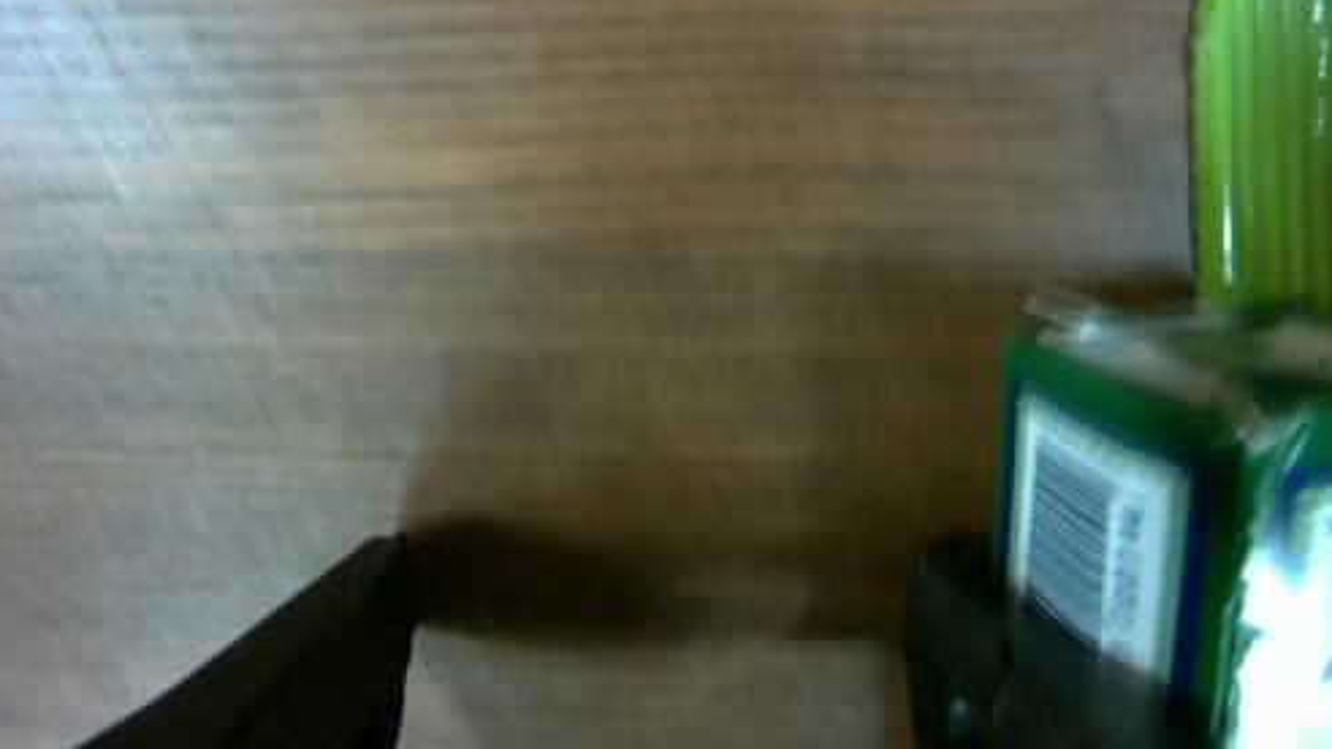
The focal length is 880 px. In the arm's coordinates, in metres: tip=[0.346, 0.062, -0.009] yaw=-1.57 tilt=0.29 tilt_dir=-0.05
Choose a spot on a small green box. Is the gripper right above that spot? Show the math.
Small green box: pixel (1268, 530)
Spot straight below the gripper: (656, 566)
Error right in the picture ≈ 0.042 m
Error up in the picture ≈ 0.020 m
Picture right, in the arm's axes = (cos(yaw), sin(yaw)) = (cos(-1.57), sin(-1.57)) = (0.001, -1.000)
Picture up, in the arm's axes = (-sin(yaw), cos(yaw)) = (1.000, 0.001)
Move = error right * picture right + error up * picture up = 0.042 * (0.001, -1.000) + 0.020 * (1.000, 0.001) = (0.020, -0.042) m
Goal = tip + move = (0.346, 0.062) + (0.020, -0.042) = (0.366, 0.020) m
Distance to move = sqrt(0.020^2 + (-0.042)^2) = 0.047 m
Lined up (within 0.02 m)? 0.047 >= 0.02, so no
